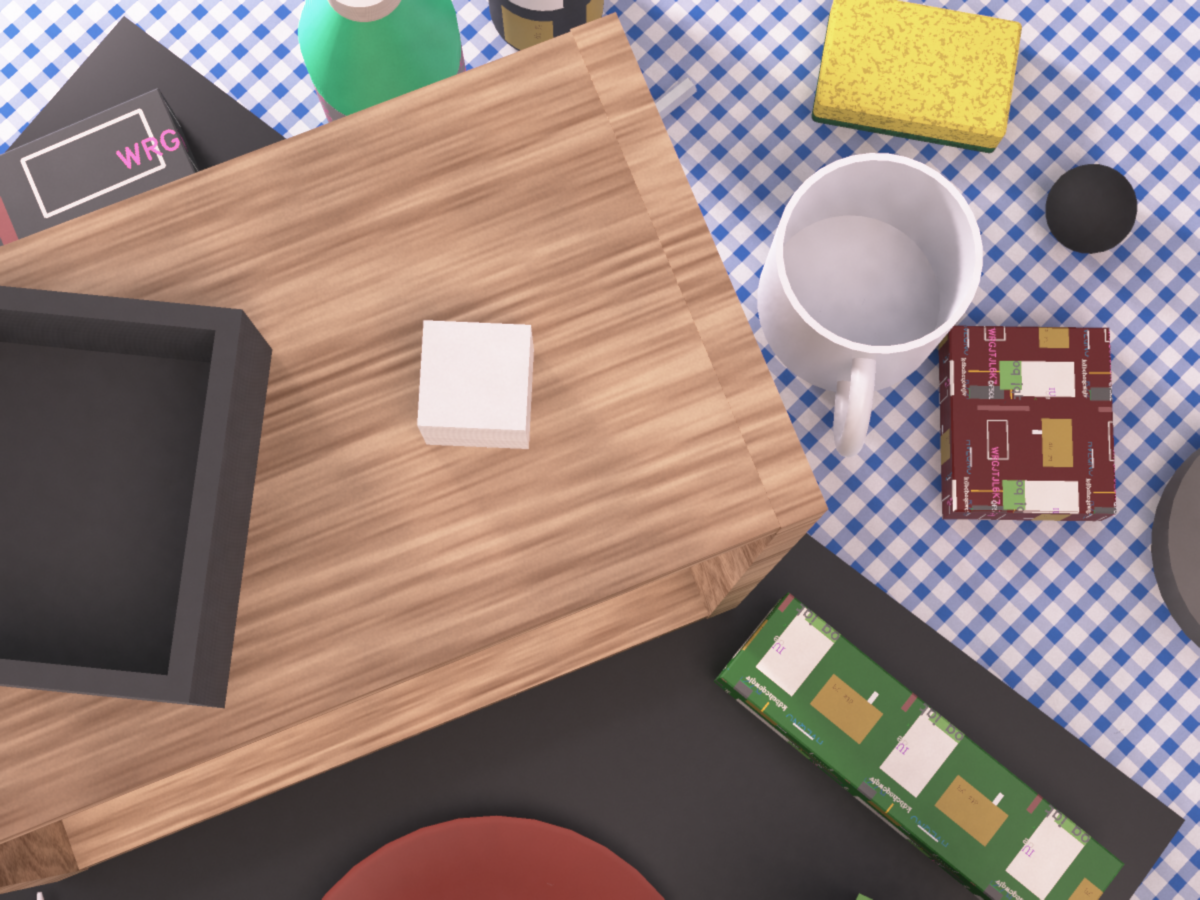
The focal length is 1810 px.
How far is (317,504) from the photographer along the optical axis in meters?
0.491

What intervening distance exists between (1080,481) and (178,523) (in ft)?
1.427

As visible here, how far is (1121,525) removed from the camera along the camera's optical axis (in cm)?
80.4

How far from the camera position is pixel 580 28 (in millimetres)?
515

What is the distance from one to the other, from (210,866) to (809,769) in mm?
260

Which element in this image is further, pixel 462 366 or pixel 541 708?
pixel 541 708

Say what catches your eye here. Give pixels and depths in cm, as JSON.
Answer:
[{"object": "cube", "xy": [476, 384], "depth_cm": 46.9}, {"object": "mug", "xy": [867, 279], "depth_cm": 81.8}]

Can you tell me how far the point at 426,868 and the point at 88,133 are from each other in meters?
0.351

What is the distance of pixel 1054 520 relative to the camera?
2.631ft

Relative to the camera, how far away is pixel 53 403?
0.493 m

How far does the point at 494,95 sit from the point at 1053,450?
367 mm

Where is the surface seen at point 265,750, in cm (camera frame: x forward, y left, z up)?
(76.8, 14.2, -12.8)

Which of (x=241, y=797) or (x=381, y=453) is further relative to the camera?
(x=241, y=797)

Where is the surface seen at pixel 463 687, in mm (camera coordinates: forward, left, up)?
(773, 58, -101)

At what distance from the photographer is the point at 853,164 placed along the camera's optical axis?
29.54 inches

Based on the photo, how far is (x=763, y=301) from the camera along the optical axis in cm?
79.6

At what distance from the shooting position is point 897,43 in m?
0.815

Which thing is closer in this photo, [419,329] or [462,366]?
[462,366]
